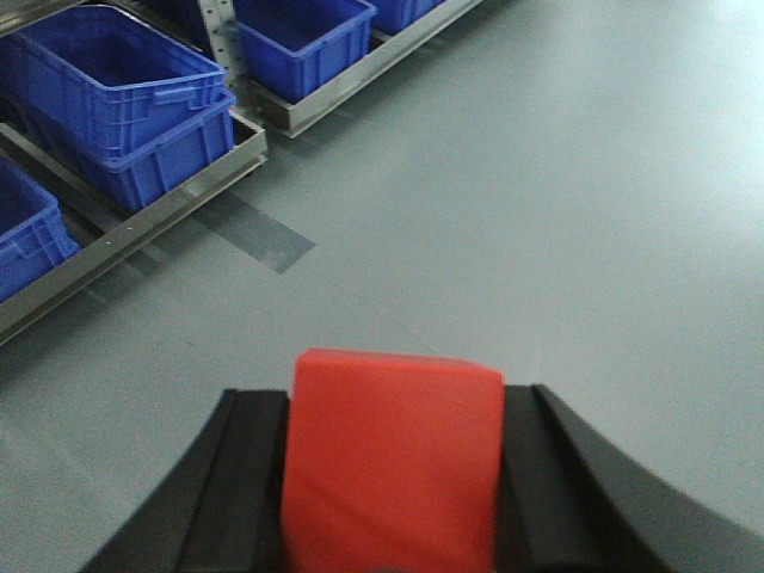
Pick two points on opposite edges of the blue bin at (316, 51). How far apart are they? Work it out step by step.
Actual size ≈ 36.0 cm
Endpoints: (245, 51), (368, 51)
Apparent size = 368 − 245 = 123 px
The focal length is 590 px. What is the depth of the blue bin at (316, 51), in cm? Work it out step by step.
Distance = focal length × actual size ÷ apparent size = 590 × 36.0 ÷ 123 = 172.7 cm
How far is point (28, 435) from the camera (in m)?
1.21
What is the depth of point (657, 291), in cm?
136.1
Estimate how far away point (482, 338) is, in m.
1.30
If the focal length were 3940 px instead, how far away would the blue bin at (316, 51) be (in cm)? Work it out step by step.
Distance = focal length × actual size ÷ apparent size = 3940 × 36.0 ÷ 123 = 1153.2 cm
